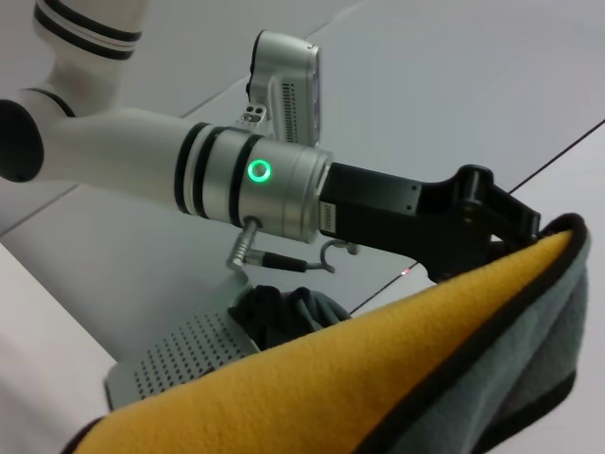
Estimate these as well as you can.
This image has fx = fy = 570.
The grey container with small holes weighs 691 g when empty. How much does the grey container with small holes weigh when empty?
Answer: It weighs 691 g when empty.
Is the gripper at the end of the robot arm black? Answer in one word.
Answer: Yes
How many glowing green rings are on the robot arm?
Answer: One glowing ring.
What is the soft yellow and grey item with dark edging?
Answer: It is a cloth or towel.
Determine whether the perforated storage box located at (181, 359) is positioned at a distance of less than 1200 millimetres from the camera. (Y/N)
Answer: Y
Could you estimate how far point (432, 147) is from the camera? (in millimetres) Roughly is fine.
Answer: 823
